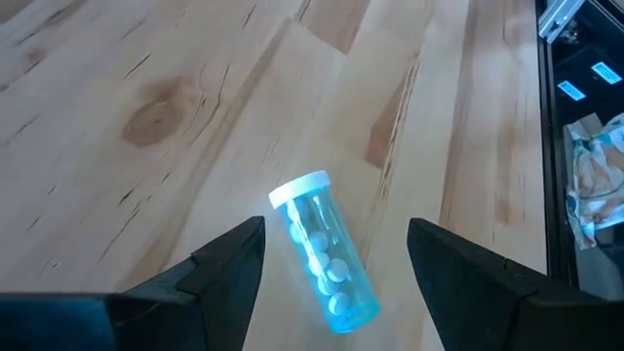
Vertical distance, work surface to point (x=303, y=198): 1.9 centimeters
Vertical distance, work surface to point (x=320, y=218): 1.8 centimeters
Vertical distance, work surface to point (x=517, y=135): 0.0 centimeters
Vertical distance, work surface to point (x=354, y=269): 1.6 centimeters
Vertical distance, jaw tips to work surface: 3.9 centimeters
